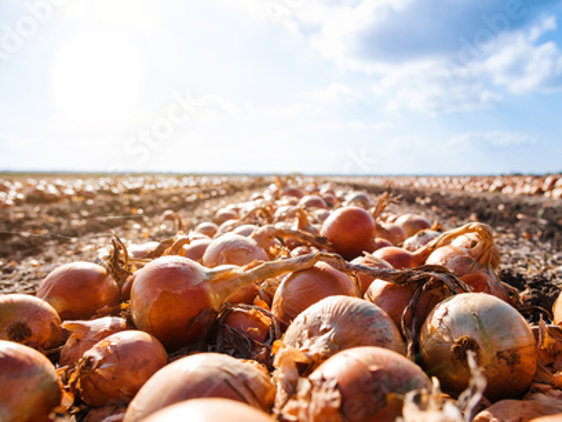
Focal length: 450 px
Determine whether the large onion @ (194,293) is narrower than 0.05m.
no
Which has the larger distance to the camera, the large onion @ (194,293) or the small onion @ (203,385)?
large onion
I'm wondering how far the large onion @ (194,293) is from the small onion @ (203,385). In metres, please. Roughly is fine. Digits only.
0.15
Guess the length of the large onion @ (194,293). In metres, please. Roughly is fine. Digits only.
0.20
